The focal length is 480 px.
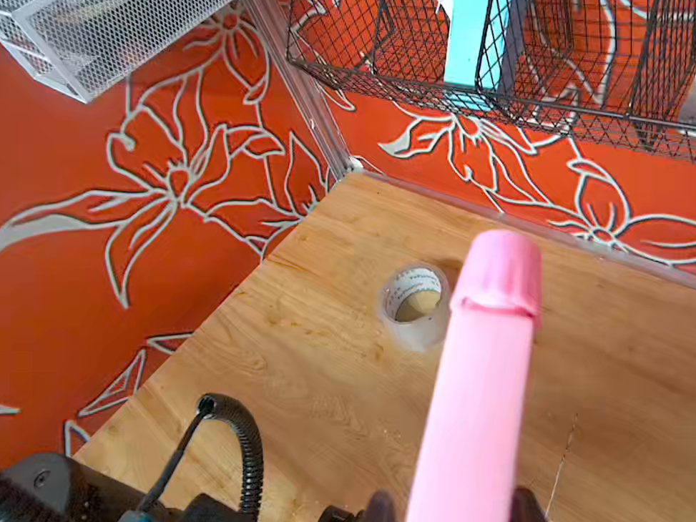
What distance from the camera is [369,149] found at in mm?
855

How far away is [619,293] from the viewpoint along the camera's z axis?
1.699 feet

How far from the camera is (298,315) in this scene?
2.363ft

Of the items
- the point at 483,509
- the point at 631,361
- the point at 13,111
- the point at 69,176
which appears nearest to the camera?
the point at 483,509

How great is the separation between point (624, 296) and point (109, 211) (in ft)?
2.20

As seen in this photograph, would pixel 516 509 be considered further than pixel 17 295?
No

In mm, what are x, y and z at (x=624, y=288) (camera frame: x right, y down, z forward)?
(331, 32, 520)

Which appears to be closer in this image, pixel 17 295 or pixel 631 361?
pixel 631 361

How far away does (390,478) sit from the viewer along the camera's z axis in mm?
514

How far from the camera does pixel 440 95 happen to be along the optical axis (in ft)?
1.22

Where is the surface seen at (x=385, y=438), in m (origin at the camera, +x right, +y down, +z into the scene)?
(0.047, 0.184, 0.545)

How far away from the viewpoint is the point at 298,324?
0.71m

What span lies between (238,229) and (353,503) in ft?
1.56

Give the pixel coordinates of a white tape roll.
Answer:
[413,302]

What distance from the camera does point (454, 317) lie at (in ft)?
0.29

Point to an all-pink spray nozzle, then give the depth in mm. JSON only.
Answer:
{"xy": [487, 380], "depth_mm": 81}

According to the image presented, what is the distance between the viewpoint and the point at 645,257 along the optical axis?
54.0 centimetres

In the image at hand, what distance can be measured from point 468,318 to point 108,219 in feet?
2.37

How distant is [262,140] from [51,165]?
28.1cm
